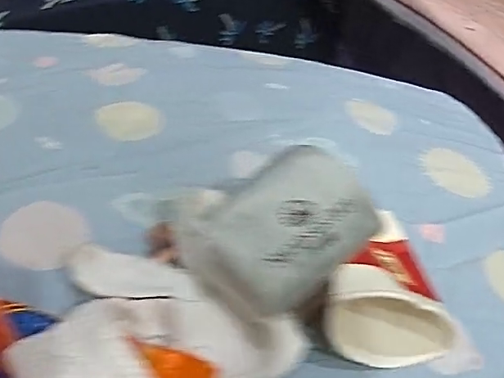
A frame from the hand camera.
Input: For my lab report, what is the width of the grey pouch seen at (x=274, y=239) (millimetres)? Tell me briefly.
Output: The grey pouch seen at (x=274, y=239) measures 58 mm across.
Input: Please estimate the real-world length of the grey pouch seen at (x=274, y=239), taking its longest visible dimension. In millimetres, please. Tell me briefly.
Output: The length of the grey pouch seen at (x=274, y=239) is about 87 mm.
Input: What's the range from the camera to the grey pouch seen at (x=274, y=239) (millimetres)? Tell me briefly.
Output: The grey pouch seen at (x=274, y=239) sits 207 mm from the camera.
